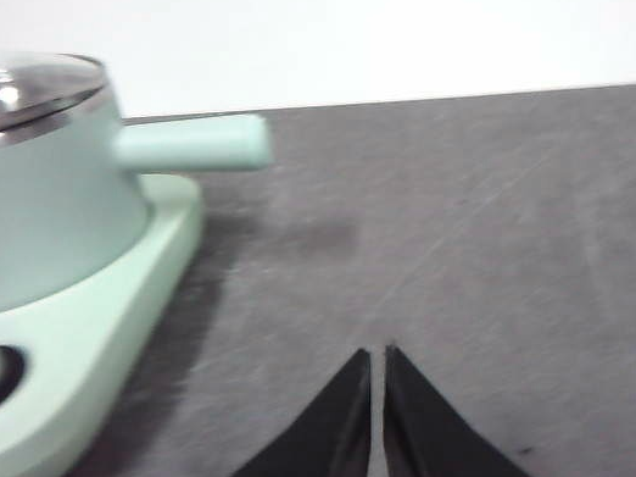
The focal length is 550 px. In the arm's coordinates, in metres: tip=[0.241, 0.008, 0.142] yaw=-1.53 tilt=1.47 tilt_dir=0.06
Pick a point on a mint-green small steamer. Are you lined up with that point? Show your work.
Mint-green small steamer: pixel (43, 194)
Going straight down, the gripper lands: below the picture
Gap right in the picture ≈ -0.163 m
Gap up in the picture ≈ 0.151 m
Picture right, in the arm's axes = (cos(yaw), sin(yaw)) = (cos(-1.53), sin(-1.53)) = (0.041, -0.999)
Picture up, in the arm's axes = (-sin(yaw), cos(yaw)) = (0.999, 0.041)
Move = gap right * picture right + gap up * picture up = -0.163 * (0.041, -0.999) + 0.151 * (0.999, 0.041) = (0.144, 0.169) m
New position = tip + move = (0.241, 0.008) + (0.144, 0.169) = (0.385, 0.177) m
Distance to move = sqrt(0.144^2 + 0.169^2) = 0.222 m
Lined up (within 0.02 m)? 0.222 >= 0.02, so no
